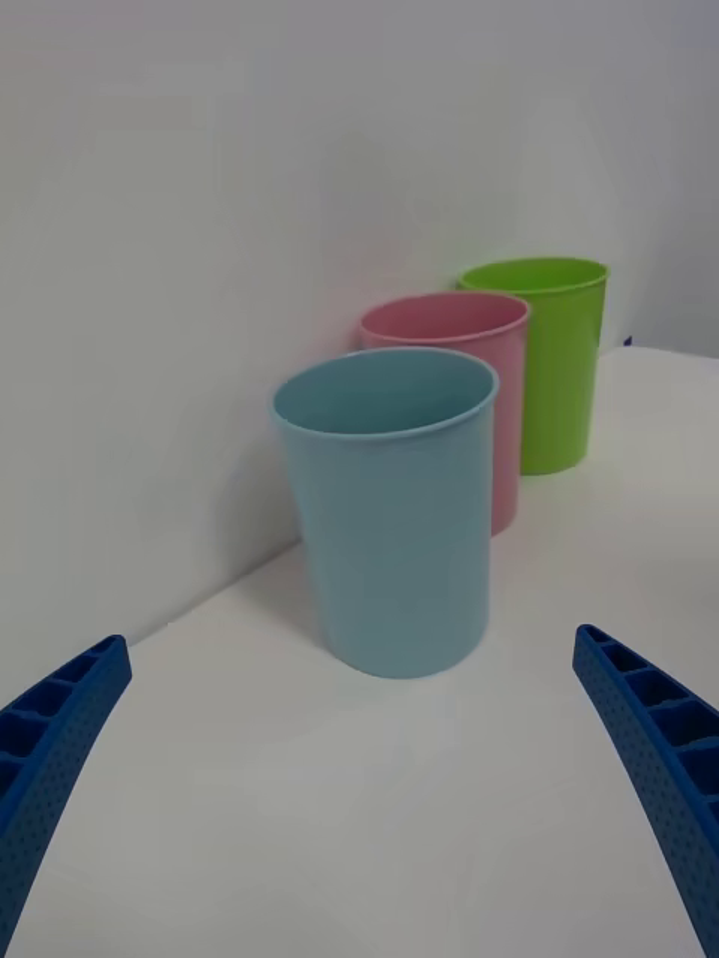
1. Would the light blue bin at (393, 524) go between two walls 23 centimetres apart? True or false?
true
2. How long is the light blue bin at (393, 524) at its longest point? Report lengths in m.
0.269 metres
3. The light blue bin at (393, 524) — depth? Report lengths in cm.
39.5 centimetres
